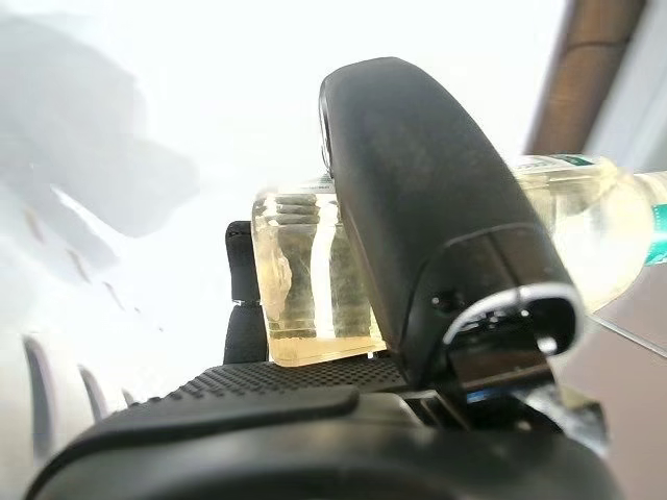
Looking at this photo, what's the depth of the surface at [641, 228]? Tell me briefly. Around 10.2 cm.
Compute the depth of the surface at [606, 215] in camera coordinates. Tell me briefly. That's 10.0 cm.
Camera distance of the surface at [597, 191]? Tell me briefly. I'd estimate 10.0 cm.
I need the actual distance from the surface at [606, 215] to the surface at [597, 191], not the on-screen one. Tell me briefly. They're about 0.8 cm apart.
